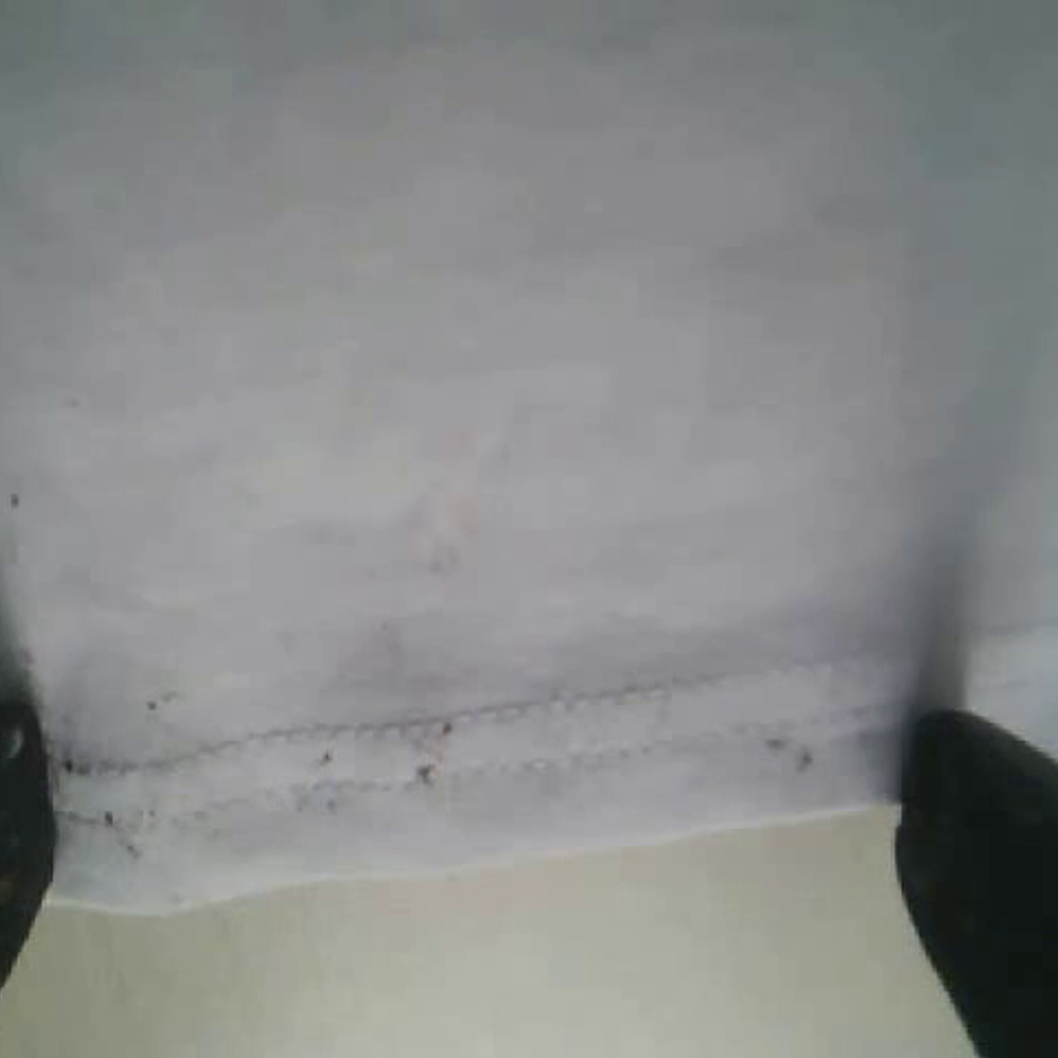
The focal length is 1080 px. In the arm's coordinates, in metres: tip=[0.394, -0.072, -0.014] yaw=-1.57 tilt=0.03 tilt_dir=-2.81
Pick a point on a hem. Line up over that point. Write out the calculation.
Hem: at (481, 741)
Where the gripper would land: (471, 777)
Gap right in the picture ≈ 0.001 m
Gap up in the picture ≈ 0.004 m
Picture right, in the arm's axes = (cos(yaw), sin(yaw)) = (cos(-1.57), sin(-1.57)) = (0.001, -1.000)
Picture up, in the arm's axes = (-sin(yaw), cos(yaw)) = (1.000, 0.001)
Move = gap right · picture right + gap up · picture up = 0.001 · (0.001, -1.000) + 0.004 · (1.000, 0.001) = (0.004, -0.001) m
Target = tip + move = (0.394, -0.072) + (0.004, -0.001) = (0.398, -0.073) m
Length of the move = √(0.004² + (-0.001)²) = 0.004 m
Already lined up (within 0.02 m)? 0.004 < 0.02, so yes
